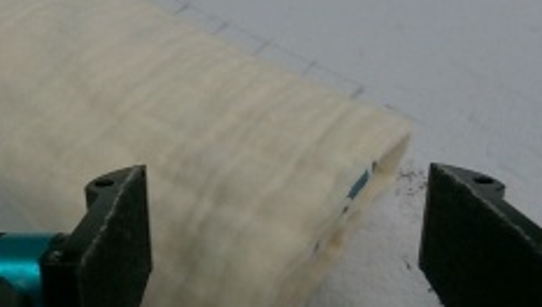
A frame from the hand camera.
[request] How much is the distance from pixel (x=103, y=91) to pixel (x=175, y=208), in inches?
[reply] Roughly 1.8 inches in a straight line.
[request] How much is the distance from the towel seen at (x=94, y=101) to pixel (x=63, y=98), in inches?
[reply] Roughly 0.7 inches in a straight line.
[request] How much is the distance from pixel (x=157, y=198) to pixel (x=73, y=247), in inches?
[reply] Roughly 1.3 inches in a straight line.
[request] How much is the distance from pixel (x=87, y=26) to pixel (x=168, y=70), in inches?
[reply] Roughly 1.5 inches in a straight line.
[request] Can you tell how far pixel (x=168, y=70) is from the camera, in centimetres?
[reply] About 12.8 centimetres.
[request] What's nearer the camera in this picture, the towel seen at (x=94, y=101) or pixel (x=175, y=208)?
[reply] pixel (x=175, y=208)
